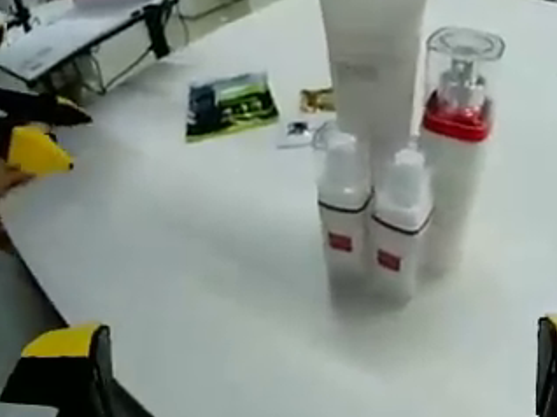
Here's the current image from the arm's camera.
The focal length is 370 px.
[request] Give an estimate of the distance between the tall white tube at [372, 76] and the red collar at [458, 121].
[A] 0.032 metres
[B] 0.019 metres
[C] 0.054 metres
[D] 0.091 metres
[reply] C
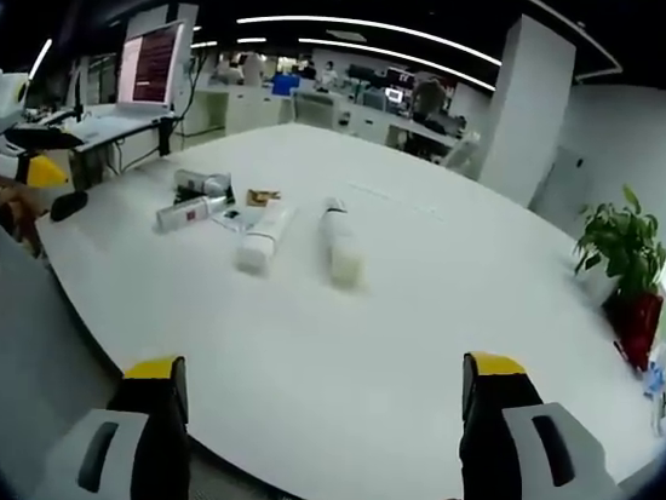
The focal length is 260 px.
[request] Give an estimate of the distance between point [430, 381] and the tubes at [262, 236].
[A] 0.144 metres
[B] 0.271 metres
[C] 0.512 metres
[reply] B
